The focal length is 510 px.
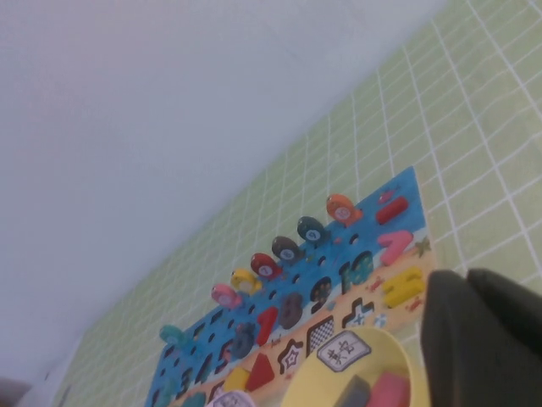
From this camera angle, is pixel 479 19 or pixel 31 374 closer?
pixel 479 19

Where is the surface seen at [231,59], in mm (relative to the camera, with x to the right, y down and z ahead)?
(-48, -218, 747)

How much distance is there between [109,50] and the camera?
745 millimetres

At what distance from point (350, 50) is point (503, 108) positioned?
0.322 m

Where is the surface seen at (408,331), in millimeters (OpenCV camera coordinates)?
(107, 91, 382)

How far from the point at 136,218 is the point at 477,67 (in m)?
0.622

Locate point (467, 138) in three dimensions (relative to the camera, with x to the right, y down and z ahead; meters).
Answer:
(0.184, -0.064, 0.467)

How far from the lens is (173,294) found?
34.06 inches

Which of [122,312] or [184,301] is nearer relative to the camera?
[184,301]

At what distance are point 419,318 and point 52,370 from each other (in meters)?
1.053

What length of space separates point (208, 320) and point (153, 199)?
303mm

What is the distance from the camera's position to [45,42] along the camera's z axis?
29.17 inches

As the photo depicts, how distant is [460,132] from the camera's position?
0.481 meters

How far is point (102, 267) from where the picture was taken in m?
1.001

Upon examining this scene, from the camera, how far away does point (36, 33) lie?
0.734 meters

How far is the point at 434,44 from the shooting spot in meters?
0.635

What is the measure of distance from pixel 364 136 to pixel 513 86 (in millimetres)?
207

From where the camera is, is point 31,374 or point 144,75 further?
point 31,374

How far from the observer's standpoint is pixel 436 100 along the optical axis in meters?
0.552

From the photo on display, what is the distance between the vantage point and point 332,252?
0.534 m

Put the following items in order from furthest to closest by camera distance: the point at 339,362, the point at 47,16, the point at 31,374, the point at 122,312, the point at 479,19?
the point at 31,374 → the point at 122,312 → the point at 47,16 → the point at 479,19 → the point at 339,362

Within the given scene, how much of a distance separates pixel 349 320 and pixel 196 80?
1.540 feet

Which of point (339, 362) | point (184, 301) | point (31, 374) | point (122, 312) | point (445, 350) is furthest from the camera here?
point (31, 374)
